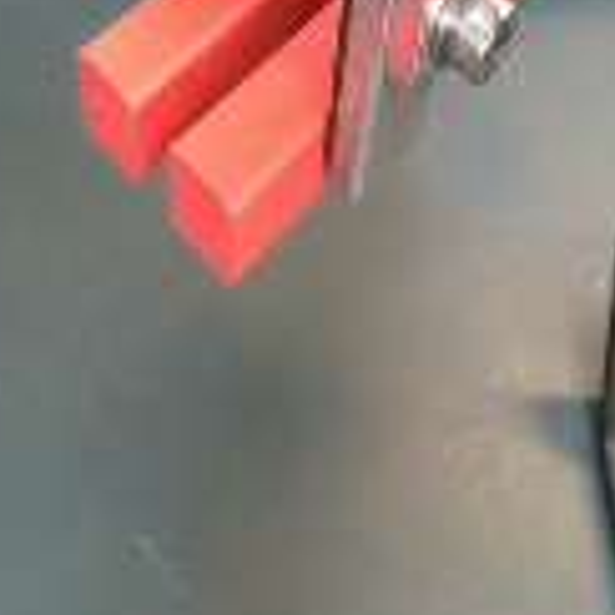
does pixel x=27, y=68 sit closer to the lens than pixel x=133, y=395 does
No.

I need to know which of pixel x=103, y=476 and pixel x=330, y=229 is farther from the camera.
Pixel x=330, y=229.

What distance separates pixel x=516, y=355 from the camera?
Approximately 23.2 centimeters.

What's the camera depth reading for pixel x=345, y=577?
Approximately 20.1 centimeters.

Let me know the depth of pixel x=612, y=506.
Approximately 21.2 centimeters.

